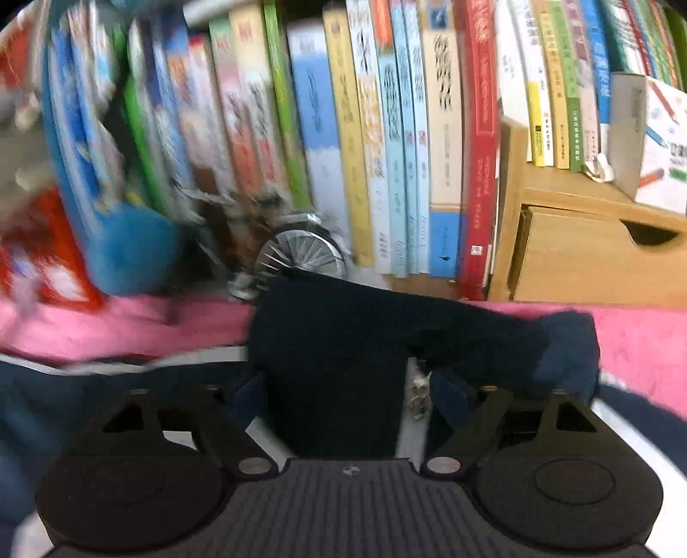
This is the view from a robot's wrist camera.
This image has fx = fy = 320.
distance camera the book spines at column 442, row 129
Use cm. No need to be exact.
18
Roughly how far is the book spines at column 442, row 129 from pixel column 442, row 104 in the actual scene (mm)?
17
